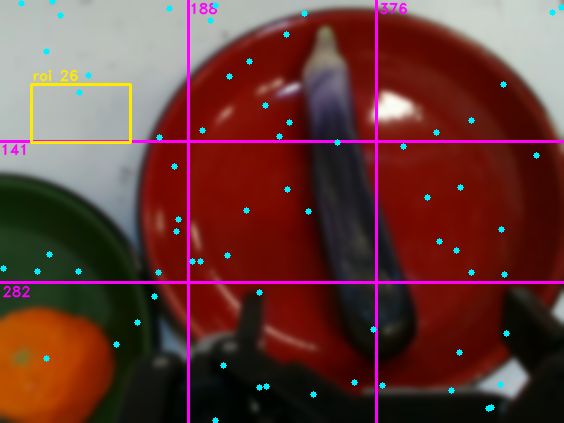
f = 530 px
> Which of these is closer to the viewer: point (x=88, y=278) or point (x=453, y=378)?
Point (x=453, y=378) is closest.
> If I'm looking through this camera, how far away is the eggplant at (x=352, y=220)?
It's 28.7 cm away.
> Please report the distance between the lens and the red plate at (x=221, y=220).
Around 33.0 cm.
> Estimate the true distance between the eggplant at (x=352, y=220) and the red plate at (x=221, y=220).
Estimated: 8.7 cm.
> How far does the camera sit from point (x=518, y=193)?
I'd say 32.2 cm.
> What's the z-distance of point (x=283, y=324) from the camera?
I'd estimate 30.6 cm.
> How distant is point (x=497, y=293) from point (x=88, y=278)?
Around 23.7 cm.
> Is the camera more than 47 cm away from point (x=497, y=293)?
No.
